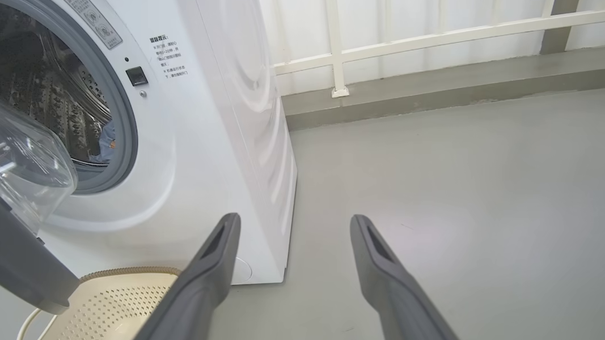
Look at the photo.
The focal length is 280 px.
What's the range from the camera to the spot at (549, 296) in cm? No need to be exact.
Answer: 45 cm
quick check: the spot at (270, 254) or the spot at (532, 152) closer to cam?
Answer: The spot at (270, 254)
Which sits closer to the camera, the spot at (565, 73) or the spot at (233, 165), in this frame?
Answer: The spot at (233, 165)
Where along the depth axis is the spot at (89, 36), counting from the camera in cm? No need to be exact.
Answer: 31 cm
Estimate the camera's range to the spot at (495, 321). Give it in cm. No need to be exact.
Answer: 44 cm
What is the direct line distance between the spot at (495, 321) and the spot at (549, 296) in cm? No need to be exact.
Answer: 10 cm
